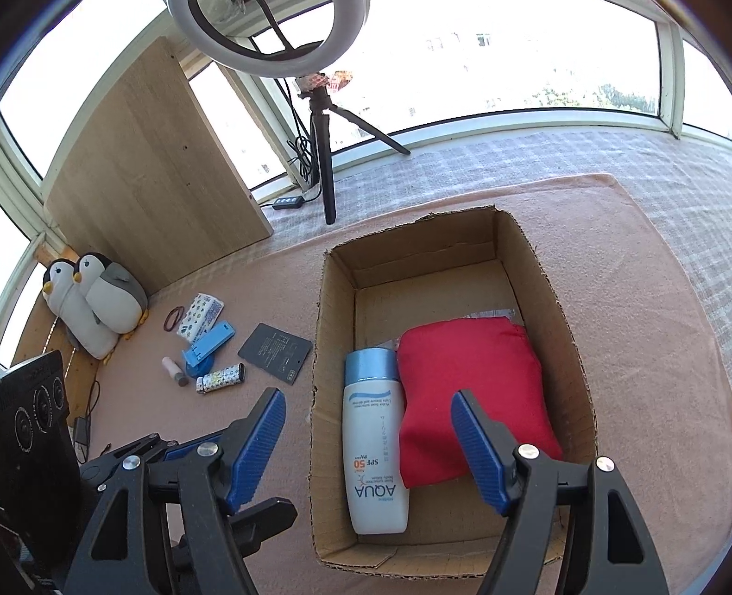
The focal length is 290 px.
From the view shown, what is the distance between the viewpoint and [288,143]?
0.422 metres

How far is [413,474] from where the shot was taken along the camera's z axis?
0.147 meters

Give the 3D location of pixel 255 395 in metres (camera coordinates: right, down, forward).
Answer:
(-0.119, 0.105, 0.280)

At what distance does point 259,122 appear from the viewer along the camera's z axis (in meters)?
0.381

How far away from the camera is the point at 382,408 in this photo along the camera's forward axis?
0.194 m

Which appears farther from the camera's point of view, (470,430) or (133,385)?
(133,385)

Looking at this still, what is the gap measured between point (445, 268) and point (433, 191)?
150 millimetres

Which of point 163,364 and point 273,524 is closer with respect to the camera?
point 273,524

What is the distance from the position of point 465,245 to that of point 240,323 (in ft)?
0.950

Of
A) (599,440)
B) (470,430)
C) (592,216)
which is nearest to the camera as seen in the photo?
(470,430)

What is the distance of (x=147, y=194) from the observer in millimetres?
376

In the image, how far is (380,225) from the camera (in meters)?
0.360

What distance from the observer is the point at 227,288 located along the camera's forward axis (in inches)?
16.24

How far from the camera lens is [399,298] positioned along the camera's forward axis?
278 mm

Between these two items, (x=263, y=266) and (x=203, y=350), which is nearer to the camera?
(x=203, y=350)

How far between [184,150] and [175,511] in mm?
509

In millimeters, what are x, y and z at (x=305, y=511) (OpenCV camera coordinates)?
(-53, 183, 192)

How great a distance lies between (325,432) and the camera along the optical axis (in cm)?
18.0

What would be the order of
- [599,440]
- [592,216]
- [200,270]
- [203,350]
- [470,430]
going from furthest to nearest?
[200,270] > [203,350] > [592,216] > [599,440] > [470,430]

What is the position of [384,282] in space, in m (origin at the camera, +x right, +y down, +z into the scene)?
(0.019, -0.015, 0.293)

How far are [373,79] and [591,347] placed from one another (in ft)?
1.661

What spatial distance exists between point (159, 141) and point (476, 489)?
585mm

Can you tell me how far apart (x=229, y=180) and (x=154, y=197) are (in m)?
0.163
